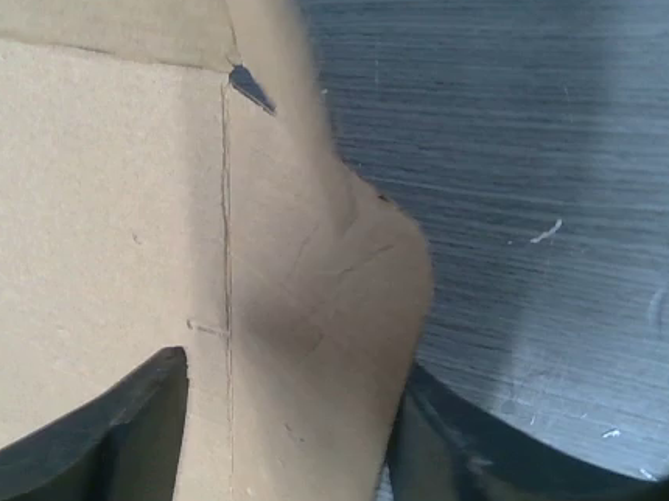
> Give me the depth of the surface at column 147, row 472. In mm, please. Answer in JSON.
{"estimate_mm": 100}
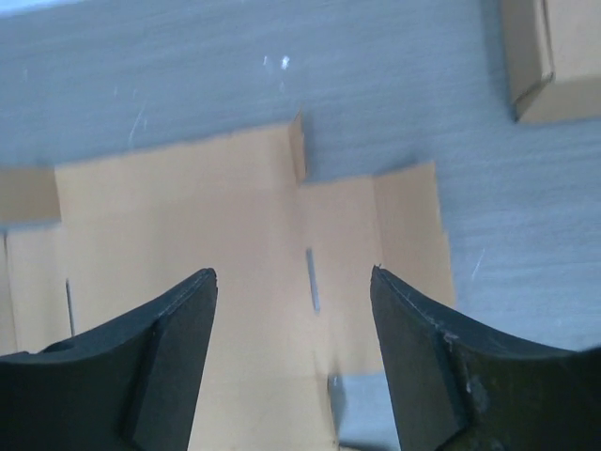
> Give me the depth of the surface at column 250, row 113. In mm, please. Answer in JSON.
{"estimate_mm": 358}
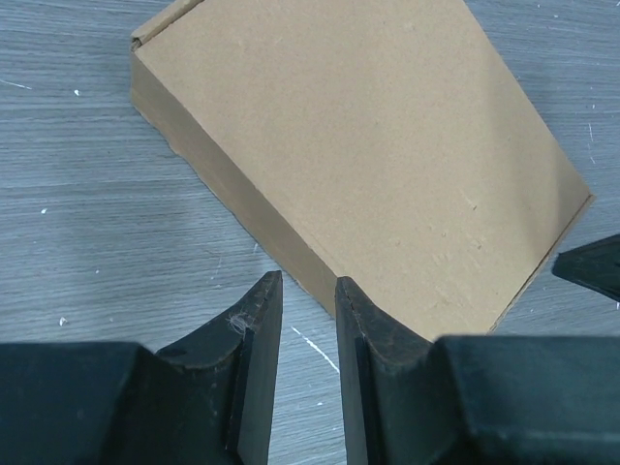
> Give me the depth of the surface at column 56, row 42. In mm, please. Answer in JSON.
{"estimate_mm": 221}
